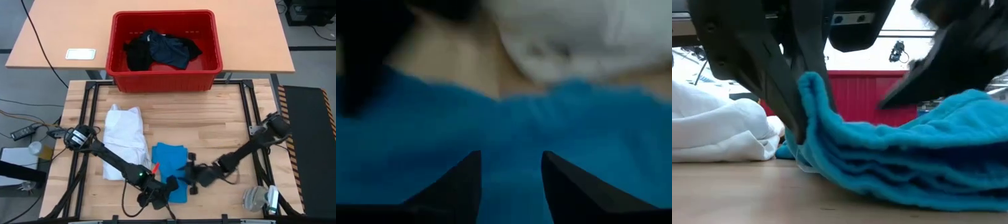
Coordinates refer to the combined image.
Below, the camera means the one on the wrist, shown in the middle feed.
The forward offset of the blue cloth at (509, 134) from the gripper's fingertips along the gripper's axis is 6.9 cm.
